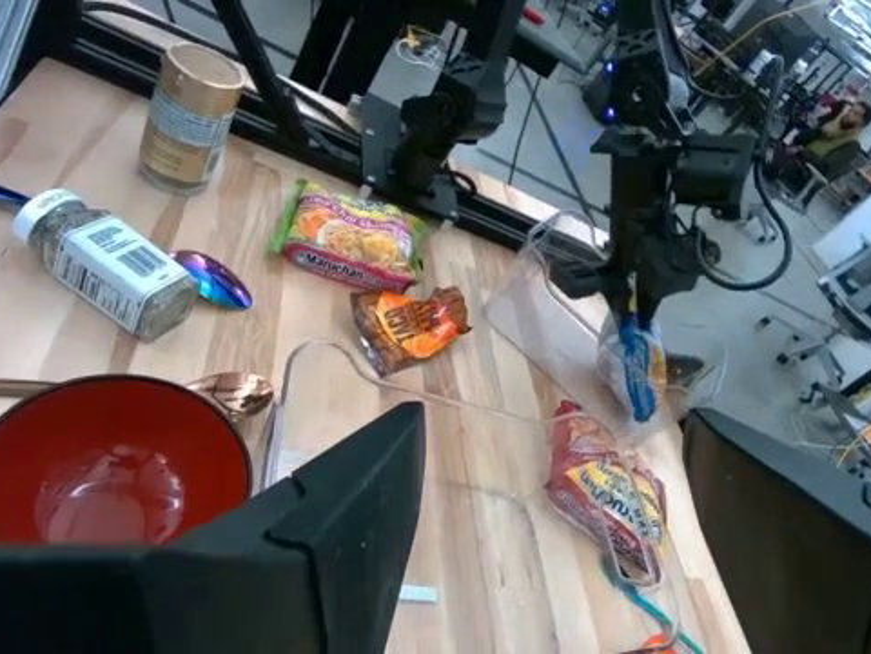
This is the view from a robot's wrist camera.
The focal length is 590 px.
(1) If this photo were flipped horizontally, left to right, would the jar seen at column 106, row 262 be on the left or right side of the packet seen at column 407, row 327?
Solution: right
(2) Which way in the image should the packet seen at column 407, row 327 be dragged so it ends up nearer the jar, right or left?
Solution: left
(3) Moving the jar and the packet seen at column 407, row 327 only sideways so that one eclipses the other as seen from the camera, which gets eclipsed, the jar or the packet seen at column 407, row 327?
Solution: the packet
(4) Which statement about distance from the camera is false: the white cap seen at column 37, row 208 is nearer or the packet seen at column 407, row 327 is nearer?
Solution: the packet is nearer
